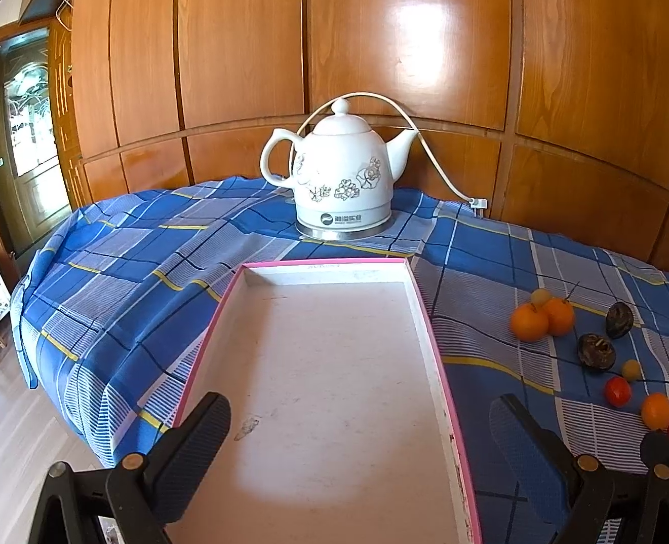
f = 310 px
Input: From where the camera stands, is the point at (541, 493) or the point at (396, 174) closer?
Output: The point at (541, 493) is closer.
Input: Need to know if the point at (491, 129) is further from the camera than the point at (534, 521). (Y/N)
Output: Y
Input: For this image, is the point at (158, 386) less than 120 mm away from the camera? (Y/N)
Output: N
